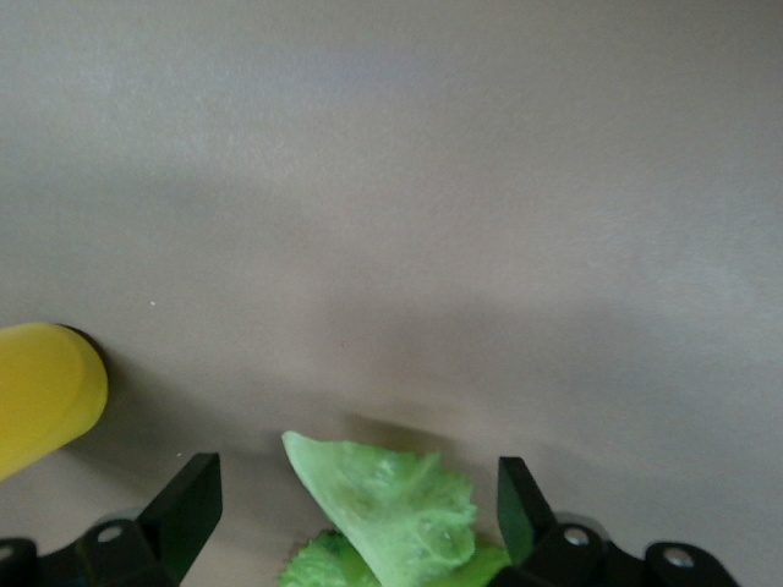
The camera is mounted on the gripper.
- Suppose someone mistakenly exchanged the positions of the yellow squeeze bottle at (x=53, y=373) and the green lettuce leaf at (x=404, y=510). Would the green lettuce leaf end up on the right or left of the yellow squeeze bottle at (x=53, y=373) from this camera's view?
A: left
B: right
- A
- If I'm looking into the lens and want the green lettuce leaf moved next to the yellow squeeze bottle at (x=53, y=373), do I move it to my left or right?
A: left
B: right
- B
